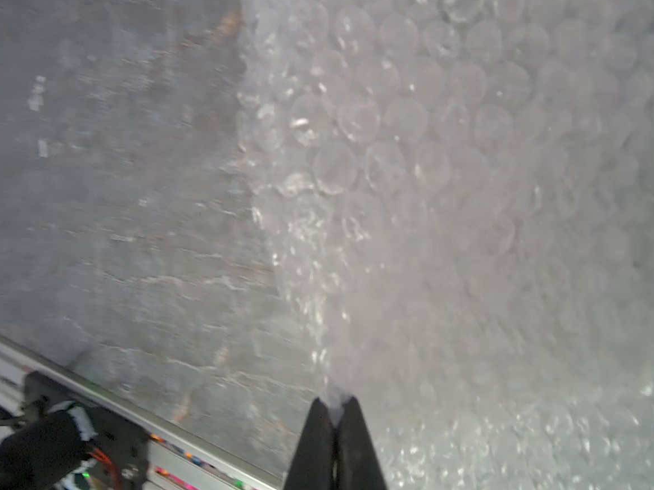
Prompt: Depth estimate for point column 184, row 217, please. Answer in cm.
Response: 33.4 cm.

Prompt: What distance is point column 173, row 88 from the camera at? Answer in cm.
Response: That's 31.8 cm.

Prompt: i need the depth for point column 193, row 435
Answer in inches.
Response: That's 14.4 in.

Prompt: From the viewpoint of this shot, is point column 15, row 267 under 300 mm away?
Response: No.

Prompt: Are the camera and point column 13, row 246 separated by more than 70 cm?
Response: No.

